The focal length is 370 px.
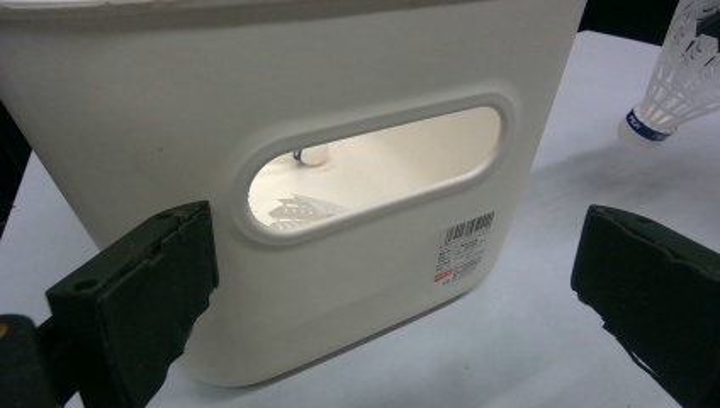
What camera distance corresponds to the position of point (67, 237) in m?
0.23

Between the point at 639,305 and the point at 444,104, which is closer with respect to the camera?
the point at 639,305

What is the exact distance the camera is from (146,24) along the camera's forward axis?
69 mm

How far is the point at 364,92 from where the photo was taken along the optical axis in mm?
96

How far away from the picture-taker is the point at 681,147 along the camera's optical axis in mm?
309

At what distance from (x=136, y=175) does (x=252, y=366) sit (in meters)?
0.09

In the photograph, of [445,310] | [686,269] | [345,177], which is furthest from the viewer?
[345,177]

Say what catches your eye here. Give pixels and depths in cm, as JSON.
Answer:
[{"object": "white bin", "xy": [340, 102], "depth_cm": 9.4}]

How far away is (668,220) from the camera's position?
240 millimetres

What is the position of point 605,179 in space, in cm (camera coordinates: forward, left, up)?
(27.5, -18.4, 1.9)

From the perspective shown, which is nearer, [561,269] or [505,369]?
[505,369]

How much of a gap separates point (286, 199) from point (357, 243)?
133mm

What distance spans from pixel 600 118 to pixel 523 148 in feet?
0.90

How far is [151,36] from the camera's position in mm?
70

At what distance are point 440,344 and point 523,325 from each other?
44mm

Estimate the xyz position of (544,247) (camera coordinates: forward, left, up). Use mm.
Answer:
(221, -111, -26)

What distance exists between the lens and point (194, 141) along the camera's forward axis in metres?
0.08

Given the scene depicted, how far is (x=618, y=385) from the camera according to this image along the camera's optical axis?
6.21 inches
